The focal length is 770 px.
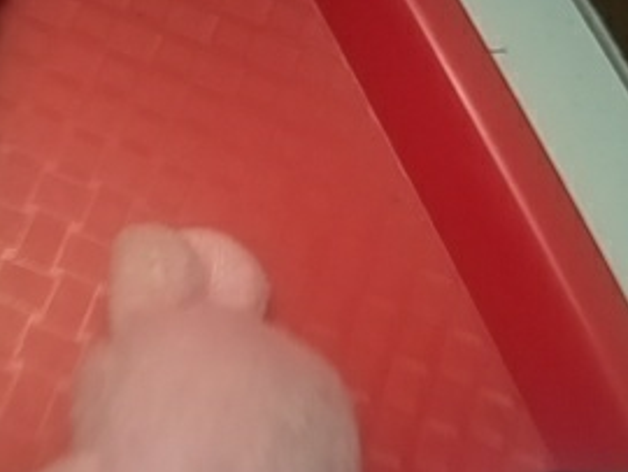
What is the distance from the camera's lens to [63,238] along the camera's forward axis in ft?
0.409

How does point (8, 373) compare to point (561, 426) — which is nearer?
point (8, 373)

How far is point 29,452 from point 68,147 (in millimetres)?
52

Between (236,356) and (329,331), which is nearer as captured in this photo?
(236,356)

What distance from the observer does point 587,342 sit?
129 millimetres

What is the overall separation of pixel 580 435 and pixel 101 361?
83 millimetres

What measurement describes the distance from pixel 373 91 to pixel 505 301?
45mm

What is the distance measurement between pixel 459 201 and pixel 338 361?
3.5cm

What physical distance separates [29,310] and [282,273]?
0.044 meters

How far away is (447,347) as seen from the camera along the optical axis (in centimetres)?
14.0

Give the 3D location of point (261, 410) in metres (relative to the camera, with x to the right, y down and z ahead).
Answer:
(-0.006, 0.023, 0.099)

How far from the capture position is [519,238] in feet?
0.434

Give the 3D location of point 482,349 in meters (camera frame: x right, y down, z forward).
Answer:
(0.030, 0.020, 0.142)

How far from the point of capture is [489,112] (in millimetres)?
133

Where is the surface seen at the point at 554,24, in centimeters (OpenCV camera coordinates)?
(5.1, -4.4, 17.1)

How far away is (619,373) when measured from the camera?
5.05 inches

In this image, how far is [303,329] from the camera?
0.436ft

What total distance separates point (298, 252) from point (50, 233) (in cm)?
4.3

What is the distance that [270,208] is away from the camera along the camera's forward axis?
13.7cm

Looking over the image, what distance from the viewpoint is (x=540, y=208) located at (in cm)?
13.1
